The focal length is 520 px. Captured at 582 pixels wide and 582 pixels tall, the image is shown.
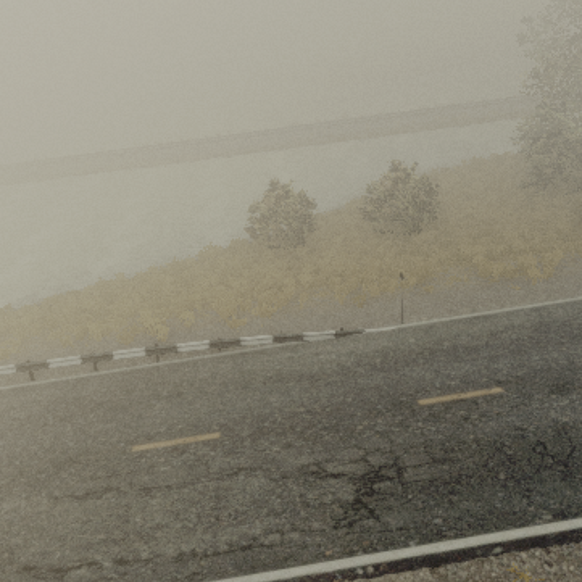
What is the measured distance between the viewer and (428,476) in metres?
12.5

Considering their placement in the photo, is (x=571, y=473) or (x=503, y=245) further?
(x=503, y=245)

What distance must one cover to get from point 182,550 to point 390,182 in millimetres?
16822

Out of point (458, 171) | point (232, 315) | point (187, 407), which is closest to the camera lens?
point (187, 407)

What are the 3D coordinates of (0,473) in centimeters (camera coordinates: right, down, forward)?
(-726, 444, 1292)

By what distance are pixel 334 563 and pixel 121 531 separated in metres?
4.43

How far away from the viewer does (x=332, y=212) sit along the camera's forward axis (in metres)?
27.0

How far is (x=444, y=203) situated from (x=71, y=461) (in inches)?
812

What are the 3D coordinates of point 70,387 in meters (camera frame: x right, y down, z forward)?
(-6.84, 2.89, 15.82)

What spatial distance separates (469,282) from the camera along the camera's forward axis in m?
20.2

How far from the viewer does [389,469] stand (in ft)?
41.6

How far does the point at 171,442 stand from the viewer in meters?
13.6

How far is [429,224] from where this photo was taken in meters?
24.7

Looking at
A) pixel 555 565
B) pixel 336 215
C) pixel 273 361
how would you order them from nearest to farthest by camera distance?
pixel 555 565 → pixel 273 361 → pixel 336 215

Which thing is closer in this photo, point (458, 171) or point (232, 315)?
point (232, 315)

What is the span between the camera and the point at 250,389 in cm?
1524

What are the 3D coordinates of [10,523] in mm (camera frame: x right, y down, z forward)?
(-6280, 5061, 11750)

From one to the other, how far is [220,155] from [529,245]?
26.9 metres

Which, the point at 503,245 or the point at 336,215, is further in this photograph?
the point at 336,215

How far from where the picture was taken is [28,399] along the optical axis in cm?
1542
